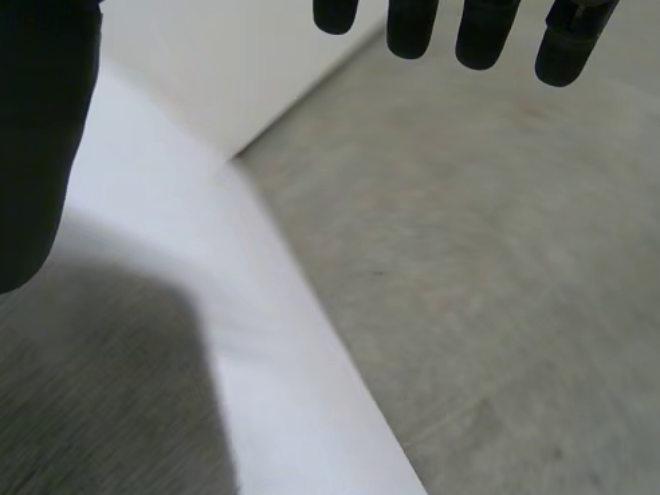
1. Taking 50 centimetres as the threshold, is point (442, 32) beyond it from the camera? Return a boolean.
true
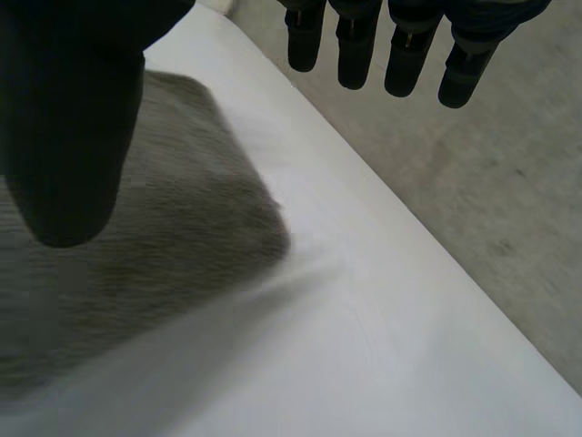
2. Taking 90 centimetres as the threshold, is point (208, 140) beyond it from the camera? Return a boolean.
false
